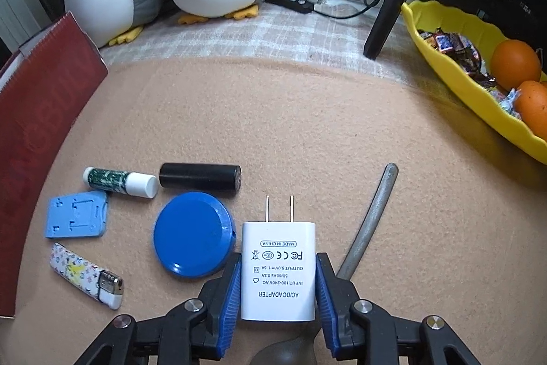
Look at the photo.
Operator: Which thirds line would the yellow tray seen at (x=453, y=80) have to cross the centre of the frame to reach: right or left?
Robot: Left
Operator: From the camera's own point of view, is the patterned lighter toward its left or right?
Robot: Left
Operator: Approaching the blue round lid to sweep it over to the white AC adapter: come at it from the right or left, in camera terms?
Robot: Left
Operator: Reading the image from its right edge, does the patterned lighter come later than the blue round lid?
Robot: Yes
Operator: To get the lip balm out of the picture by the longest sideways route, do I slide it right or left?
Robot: Right
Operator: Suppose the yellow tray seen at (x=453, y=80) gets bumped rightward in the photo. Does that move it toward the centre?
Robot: No
